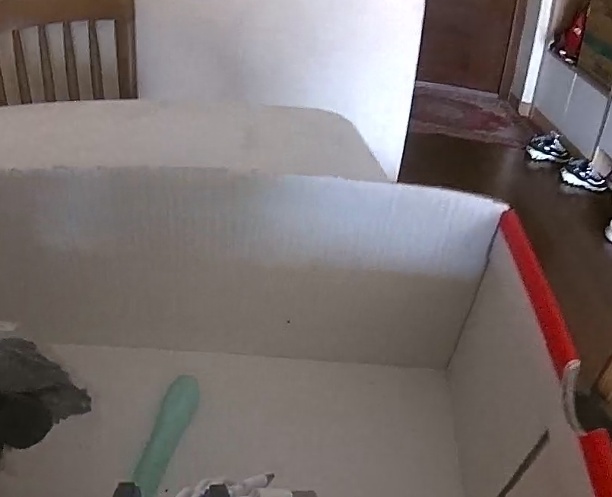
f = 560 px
The distance between the lens and pixel (340,30) is 1.193 metres.
The estimated depth of pixel (176,19) from the camera is 1.136 metres.
Pixel (109,360) is at a depth of 0.286 metres.
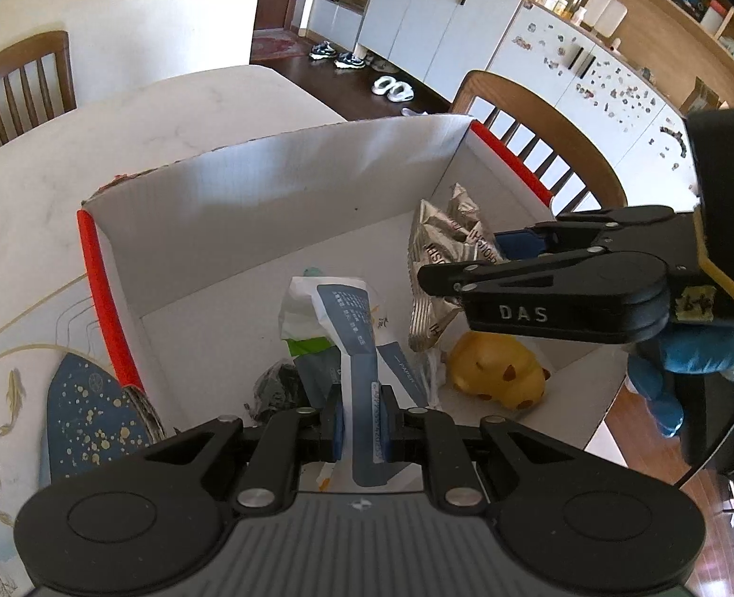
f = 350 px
The distance between the lens and pixel (626,187) is 1.278 metres.
The estimated depth of pixel (378,163) from the camera is 0.241 metres.
Pixel (430,90) is at a depth of 1.999 metres.
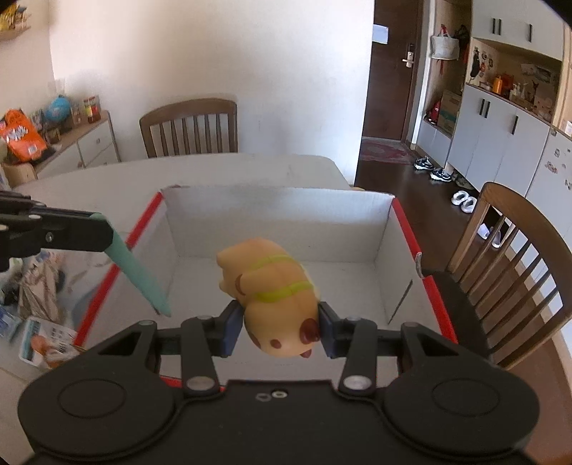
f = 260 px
The distance between the lens and pixel (216,352) is 0.097 metres.
The estimated depth of pixel (95,60) from the camera is 0.846 metres.
Pixel (400,121) is at a depth of 2.661 metres.
